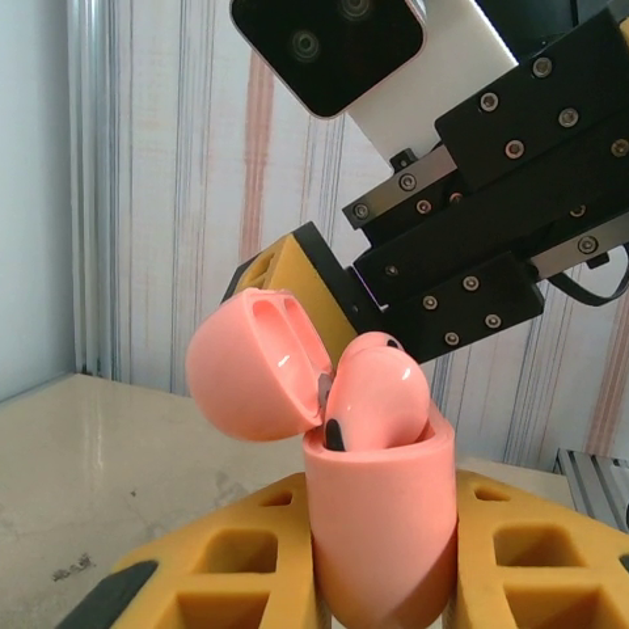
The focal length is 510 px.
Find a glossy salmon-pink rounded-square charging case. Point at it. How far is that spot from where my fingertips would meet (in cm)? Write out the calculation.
Where the fingertips would meet: at (383, 497), depth ≈ 9.4 cm
Glossy salmon-pink rounded-square charging case: at (381, 505), depth ≈ 6.3 cm
Forward = object depth − fingertip depth = 6.3 − 9.4 = -3.1 cm
Right of the fingertips ≈ 0.0 cm
Down from the fingertips ≈ -1.0 cm
Total distance = √(forward² + right² + down²) = √((-3.1)² + 0.0² + (-1.0)²) = 3.3 cm
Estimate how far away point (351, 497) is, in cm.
6.3
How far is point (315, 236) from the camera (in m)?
0.165
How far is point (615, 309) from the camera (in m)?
0.660
